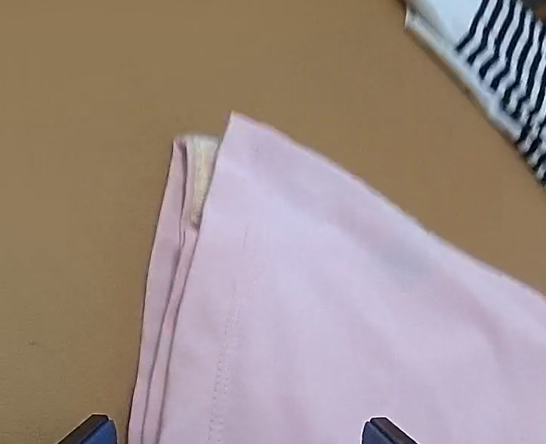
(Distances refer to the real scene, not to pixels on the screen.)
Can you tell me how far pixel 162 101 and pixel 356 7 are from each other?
192 mm

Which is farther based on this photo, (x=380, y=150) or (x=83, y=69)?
(x=380, y=150)

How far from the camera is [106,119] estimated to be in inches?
8.37

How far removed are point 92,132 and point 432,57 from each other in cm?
28.3

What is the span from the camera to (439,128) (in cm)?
35.7

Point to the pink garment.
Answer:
[357, 341]

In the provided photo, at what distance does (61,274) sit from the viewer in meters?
0.175

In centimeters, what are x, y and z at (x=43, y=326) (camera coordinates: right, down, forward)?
(-7.0, 3.1, 16.3)

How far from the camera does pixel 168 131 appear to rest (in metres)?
0.226

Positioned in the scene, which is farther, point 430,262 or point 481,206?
point 481,206

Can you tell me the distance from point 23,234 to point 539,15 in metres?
0.849

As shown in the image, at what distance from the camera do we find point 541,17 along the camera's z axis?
0.780m

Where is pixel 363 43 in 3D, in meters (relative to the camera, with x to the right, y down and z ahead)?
(0.057, -0.113, 0.346)

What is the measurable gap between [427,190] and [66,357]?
0.226 meters

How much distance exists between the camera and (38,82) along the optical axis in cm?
20.3

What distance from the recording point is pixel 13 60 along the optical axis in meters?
0.201

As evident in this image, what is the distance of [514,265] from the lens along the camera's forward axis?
0.346 metres

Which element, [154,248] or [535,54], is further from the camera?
[535,54]
